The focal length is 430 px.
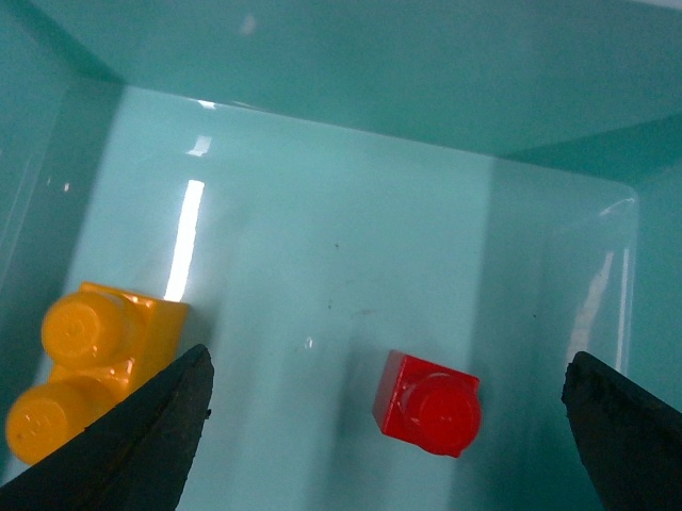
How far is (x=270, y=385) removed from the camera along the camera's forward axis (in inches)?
7.65

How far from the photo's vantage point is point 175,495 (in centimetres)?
8.5

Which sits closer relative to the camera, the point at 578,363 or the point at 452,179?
the point at 578,363

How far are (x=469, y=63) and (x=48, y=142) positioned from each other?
0.613 feet

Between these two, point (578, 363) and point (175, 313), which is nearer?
point (578, 363)

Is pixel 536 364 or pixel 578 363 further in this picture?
pixel 536 364

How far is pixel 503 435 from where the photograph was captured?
0.195m

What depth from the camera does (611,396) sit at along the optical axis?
0.086 m

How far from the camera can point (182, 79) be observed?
195mm

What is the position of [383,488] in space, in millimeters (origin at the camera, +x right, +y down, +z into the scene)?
(16, 98, 190)

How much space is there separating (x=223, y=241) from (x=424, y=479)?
0.143 m

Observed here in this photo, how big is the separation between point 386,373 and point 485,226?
8.6 cm

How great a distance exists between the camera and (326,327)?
199mm

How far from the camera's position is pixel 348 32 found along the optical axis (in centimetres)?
14.6

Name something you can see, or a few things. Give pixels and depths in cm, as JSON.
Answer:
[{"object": "red block", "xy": [429, 404], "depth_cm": 14.3}]

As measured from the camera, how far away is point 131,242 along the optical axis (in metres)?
0.201

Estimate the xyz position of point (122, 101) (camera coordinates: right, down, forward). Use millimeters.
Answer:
(-110, -82, 210)

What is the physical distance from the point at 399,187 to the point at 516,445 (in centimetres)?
13.2
